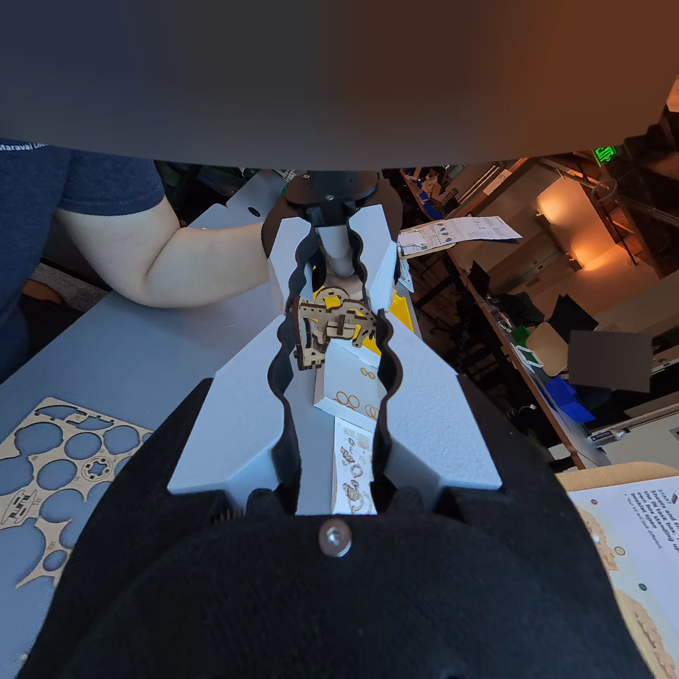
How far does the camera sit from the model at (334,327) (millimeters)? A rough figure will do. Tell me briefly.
About 145 millimeters from the camera.
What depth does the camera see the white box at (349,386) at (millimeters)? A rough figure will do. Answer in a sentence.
It's roughly 578 millimeters from the lens.
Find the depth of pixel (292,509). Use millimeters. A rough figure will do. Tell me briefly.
About 353 millimeters.
